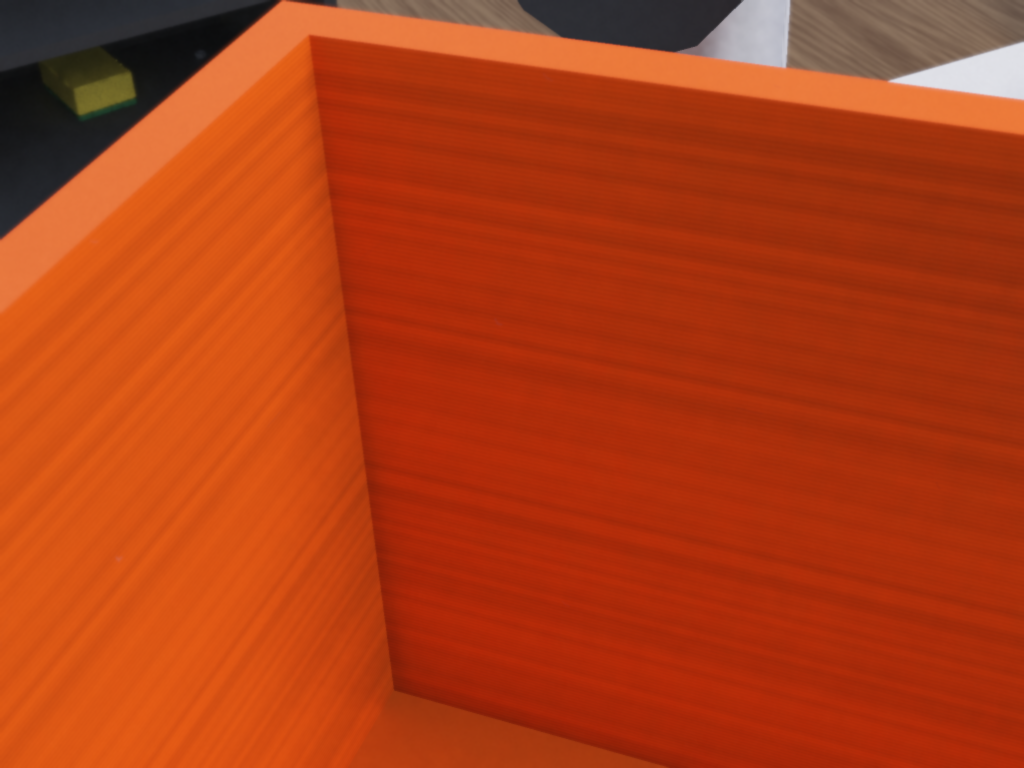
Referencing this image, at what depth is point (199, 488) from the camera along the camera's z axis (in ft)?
0.64

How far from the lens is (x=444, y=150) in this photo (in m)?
0.20

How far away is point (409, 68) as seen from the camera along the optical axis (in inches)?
7.66

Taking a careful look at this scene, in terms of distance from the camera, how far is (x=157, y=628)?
0.19 metres

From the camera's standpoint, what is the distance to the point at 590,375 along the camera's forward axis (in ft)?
0.69

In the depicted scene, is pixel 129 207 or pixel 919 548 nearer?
pixel 129 207

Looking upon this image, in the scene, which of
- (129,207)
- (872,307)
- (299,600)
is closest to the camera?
(129,207)

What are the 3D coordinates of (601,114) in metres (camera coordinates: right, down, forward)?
(0.010, -0.031, 0.188)

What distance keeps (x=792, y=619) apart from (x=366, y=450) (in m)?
0.07

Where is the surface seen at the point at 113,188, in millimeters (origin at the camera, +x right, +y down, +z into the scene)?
(-42, -20, 170)

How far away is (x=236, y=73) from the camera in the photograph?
0.19 meters

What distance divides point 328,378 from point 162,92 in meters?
1.54

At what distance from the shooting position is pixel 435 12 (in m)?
2.24

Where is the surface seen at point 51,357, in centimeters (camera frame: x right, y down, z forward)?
(-4.6, -0.3, 16.1)

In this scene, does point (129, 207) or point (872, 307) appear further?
point (872, 307)

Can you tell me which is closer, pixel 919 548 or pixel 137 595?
pixel 137 595

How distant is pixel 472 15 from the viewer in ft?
7.32

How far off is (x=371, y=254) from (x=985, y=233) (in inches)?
3.11

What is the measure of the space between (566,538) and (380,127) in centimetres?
6.6

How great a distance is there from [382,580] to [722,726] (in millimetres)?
56

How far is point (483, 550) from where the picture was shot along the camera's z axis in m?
0.24

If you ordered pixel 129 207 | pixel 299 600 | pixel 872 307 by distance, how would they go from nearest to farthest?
pixel 129 207, pixel 872 307, pixel 299 600

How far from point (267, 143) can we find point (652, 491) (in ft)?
0.23
